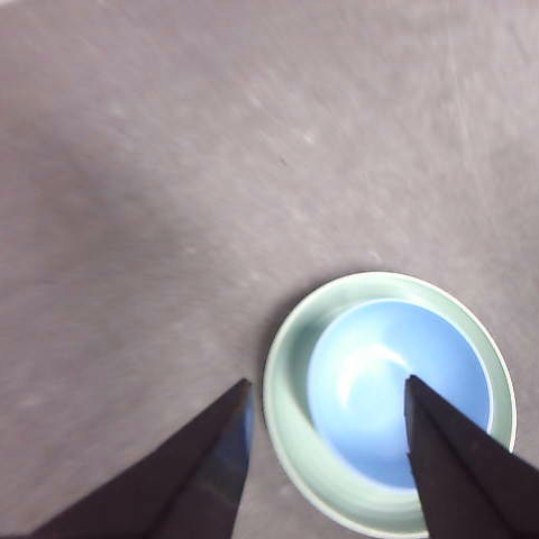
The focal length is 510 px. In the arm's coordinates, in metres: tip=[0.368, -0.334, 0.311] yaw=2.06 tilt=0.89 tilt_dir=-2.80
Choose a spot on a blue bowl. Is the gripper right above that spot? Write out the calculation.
Blue bowl: at (383, 341)
Going straight down, the gripper lands at: (264, 506)
Offset right in the picture ≈ 0.092 m
Offset up in the picture ≈ 0.124 m
Picture right, in the arm's axes = (cos(yaw), sin(yaw)) = (cos(2.06), sin(2.06)) = (-0.470, 0.883)
Picture up, in the arm's axes = (-sin(yaw), cos(yaw)) = (-0.883, -0.470)
Move = offset right × picture right + offset up × picture up = 0.092 × (-0.470, 0.883) + 0.124 × (-0.883, -0.470) = (-0.153, 0.023) m
Goal = tip + move = (0.368, -0.334) + (-0.153, 0.023) = (0.215, -0.311) m
Distance to move = √((-0.153)² + 0.023²) = 0.155 m
Lined up (within 0.02 m)? 0.155 ≥ 0.02, so no
